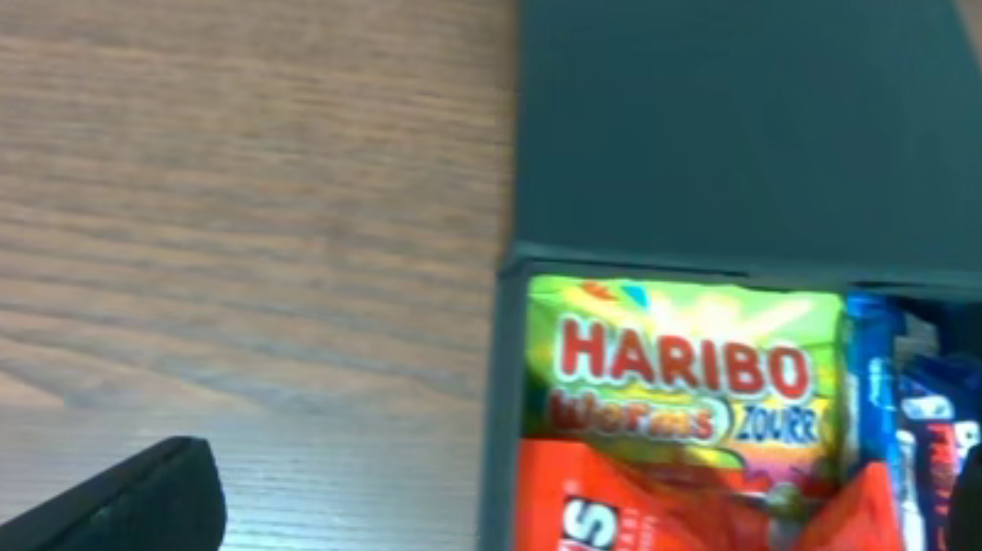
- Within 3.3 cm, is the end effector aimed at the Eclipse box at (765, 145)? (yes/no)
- No.
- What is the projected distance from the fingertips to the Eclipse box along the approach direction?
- 20.4 cm.
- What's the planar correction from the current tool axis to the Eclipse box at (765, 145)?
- 6.9 cm right, then 3.8 cm down.
